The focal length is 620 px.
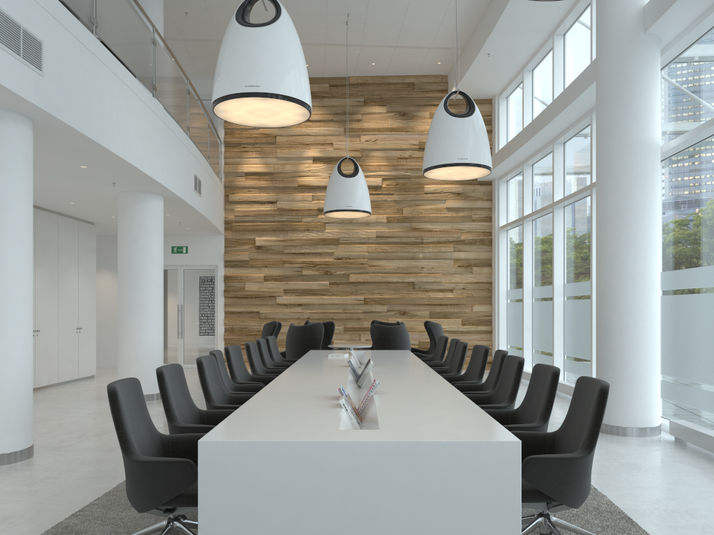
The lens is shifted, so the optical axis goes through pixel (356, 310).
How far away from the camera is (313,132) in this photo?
14181mm

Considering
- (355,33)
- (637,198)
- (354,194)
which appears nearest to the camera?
(637,198)

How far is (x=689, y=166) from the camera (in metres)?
6.71

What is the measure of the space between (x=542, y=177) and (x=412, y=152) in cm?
350

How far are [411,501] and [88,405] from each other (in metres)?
7.12

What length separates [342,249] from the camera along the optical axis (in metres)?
14.2

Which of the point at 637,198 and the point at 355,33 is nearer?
the point at 637,198

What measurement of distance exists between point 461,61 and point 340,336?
21.1 feet

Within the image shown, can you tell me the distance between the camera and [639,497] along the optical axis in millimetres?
4437

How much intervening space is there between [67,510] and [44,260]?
24.9 ft

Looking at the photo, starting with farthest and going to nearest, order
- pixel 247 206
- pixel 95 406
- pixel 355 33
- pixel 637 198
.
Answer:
pixel 247 206 → pixel 355 33 → pixel 95 406 → pixel 637 198

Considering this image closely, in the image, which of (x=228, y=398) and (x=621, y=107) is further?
(x=621, y=107)

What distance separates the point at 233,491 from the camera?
287 centimetres

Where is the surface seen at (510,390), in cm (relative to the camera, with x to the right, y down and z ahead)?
(119, 62, 478)

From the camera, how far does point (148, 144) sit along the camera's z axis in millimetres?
8037

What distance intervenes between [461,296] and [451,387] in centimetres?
940

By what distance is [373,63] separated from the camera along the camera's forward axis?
13.4 meters

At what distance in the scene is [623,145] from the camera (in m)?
6.61

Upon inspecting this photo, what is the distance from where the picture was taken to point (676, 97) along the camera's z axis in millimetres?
6974

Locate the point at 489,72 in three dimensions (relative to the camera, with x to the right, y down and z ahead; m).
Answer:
(2.66, -4.80, 12.45)

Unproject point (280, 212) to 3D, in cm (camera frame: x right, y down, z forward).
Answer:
(-175, -224, 1419)

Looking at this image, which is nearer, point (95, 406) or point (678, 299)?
point (678, 299)

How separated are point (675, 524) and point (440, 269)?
411 inches
